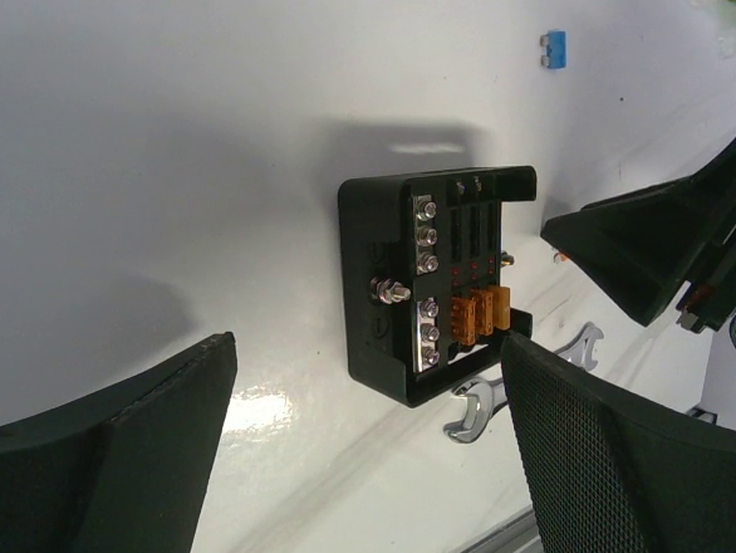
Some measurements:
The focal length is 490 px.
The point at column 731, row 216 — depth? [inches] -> 8.0 in, roughly.
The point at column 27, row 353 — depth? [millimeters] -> Maybe 130 mm.
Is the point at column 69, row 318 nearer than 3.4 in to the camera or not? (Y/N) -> N.
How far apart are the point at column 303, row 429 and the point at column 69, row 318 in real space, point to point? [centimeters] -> The distance is about 9.6 cm.
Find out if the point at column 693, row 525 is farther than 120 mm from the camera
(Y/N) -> N.
